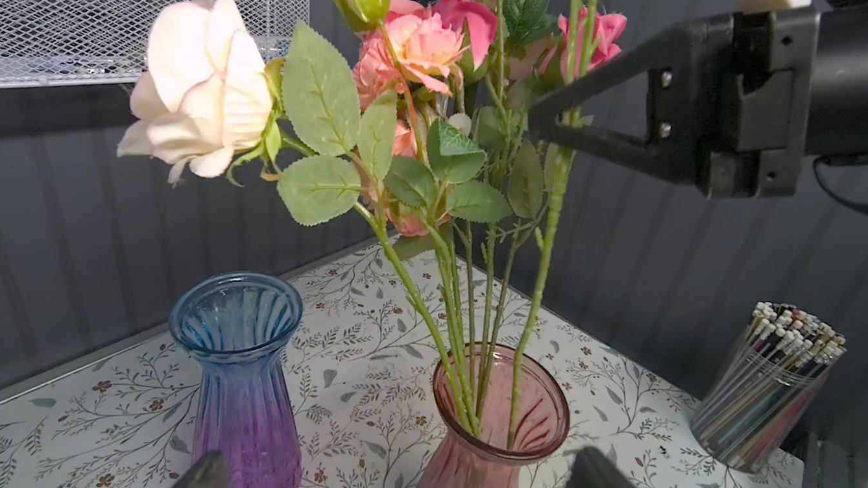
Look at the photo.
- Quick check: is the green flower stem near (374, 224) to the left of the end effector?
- yes
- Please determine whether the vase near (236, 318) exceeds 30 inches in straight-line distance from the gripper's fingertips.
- no
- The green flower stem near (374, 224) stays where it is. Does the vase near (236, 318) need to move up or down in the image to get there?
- up
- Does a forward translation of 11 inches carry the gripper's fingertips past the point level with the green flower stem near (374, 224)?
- yes
